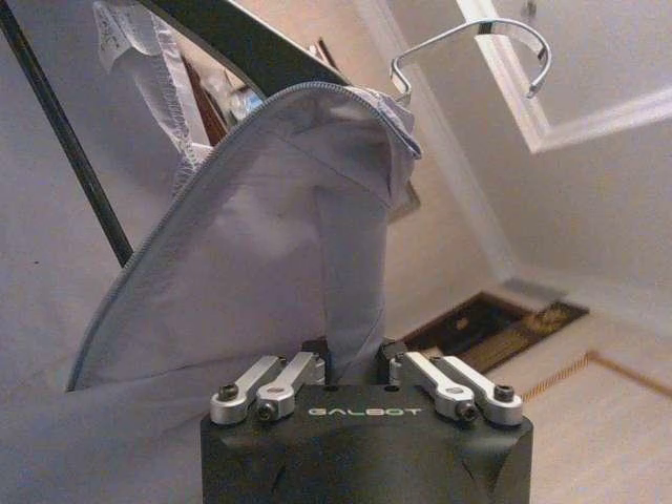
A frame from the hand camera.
Point (655,298) lies at roughly 2.26 metres from the camera.
Measured from the camera, point (547,282) is 3.17 metres away.
Point (453,246) is at a depth of 3.67 metres.
Along the camera's viewing axis, point (564,270) is 3.04 metres out.
The 3D distance between point (547,282) and point (487,213) comes to 0.82 metres.
